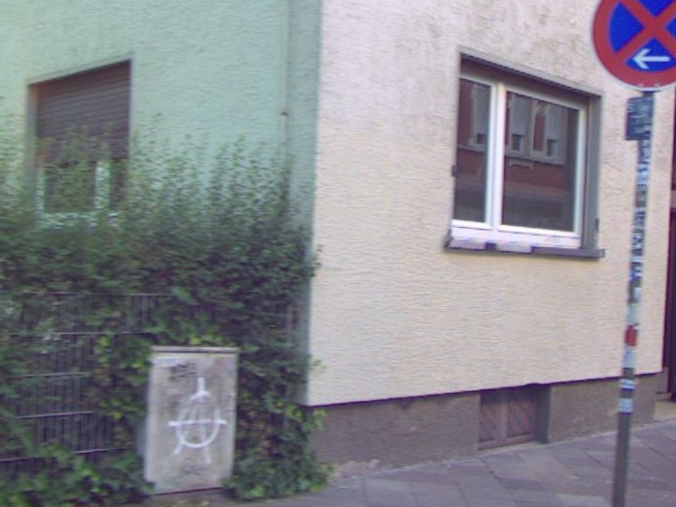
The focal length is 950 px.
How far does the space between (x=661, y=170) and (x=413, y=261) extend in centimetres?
368

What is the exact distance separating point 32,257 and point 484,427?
3.97 m

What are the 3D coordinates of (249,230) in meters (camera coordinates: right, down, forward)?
(-0.55, -0.14, 5.78)

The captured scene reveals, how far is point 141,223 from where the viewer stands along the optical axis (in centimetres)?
544

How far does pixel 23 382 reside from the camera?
4.61 metres

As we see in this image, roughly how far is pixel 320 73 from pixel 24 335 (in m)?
2.35

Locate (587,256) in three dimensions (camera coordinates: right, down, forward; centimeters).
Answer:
(211, 3, 826)

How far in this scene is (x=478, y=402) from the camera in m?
7.42

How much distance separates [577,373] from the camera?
827 cm

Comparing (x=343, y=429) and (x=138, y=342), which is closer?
(x=138, y=342)

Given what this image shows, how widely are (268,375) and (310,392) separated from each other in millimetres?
289

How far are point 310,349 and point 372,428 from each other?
2.84 ft

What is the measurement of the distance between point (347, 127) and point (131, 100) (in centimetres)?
201

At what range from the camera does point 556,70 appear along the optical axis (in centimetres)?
780

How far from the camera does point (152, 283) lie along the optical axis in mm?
5375

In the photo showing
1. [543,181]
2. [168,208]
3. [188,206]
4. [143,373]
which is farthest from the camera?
[543,181]

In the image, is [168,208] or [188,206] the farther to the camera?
[168,208]

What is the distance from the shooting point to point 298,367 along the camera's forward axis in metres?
5.86

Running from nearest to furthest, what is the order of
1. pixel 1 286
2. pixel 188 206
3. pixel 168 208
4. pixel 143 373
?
pixel 1 286 < pixel 143 373 < pixel 188 206 < pixel 168 208

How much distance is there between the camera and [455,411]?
7.07m

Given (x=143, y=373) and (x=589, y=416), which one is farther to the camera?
(x=589, y=416)

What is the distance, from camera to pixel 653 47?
469cm

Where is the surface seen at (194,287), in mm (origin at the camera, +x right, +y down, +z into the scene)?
(-829, 190, 5415)
